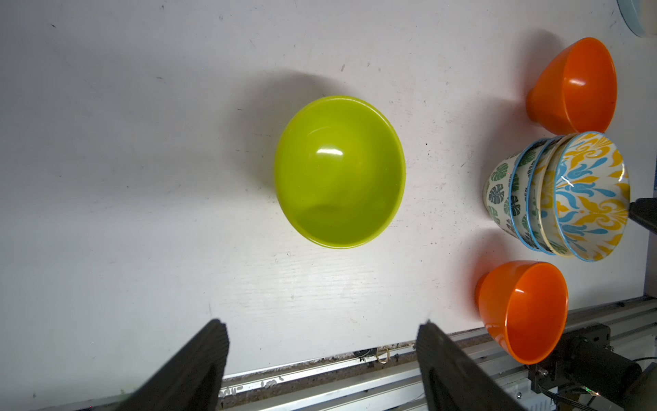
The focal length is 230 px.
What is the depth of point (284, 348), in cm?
23.2
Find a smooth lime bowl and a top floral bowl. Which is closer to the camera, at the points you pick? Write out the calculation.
Smooth lime bowl: pixel (338, 163), depth ≈ 22.4 cm
Top floral bowl: pixel (592, 178), depth ≈ 25.9 cm
Depths: 22.4 < 25.9
Answer: smooth lime bowl
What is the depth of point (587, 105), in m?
0.305
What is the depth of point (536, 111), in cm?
30.3
